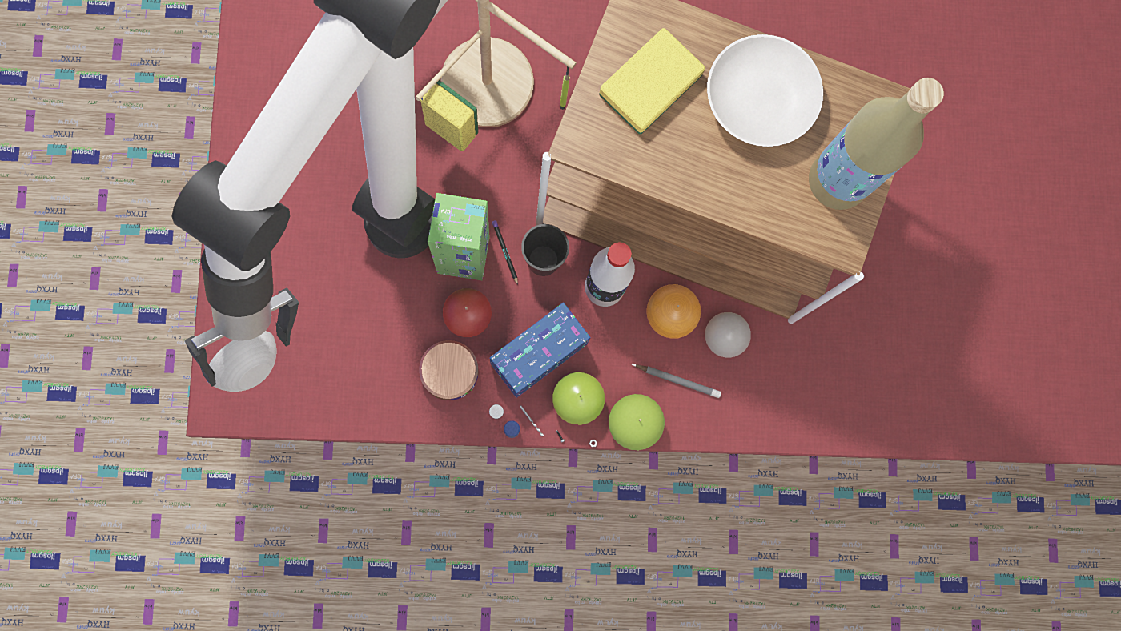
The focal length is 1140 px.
Query: Which would the camera see as farther away: the box at pixel x=540, y=350 or the bottle at pixel x=873, y=146?
Result: The box
Query: How far do you reckon the box at pixel x=540, y=350 is from the pen at pixel x=505, y=251? Answer in m. Round it.
Result: About 0.2 metres
Query: How far apart are the spot at pixel x=927, y=54 and the cylinder at pixel x=512, y=429 in real space, point to point? Answer in m. Round it.
Result: About 0.9 metres
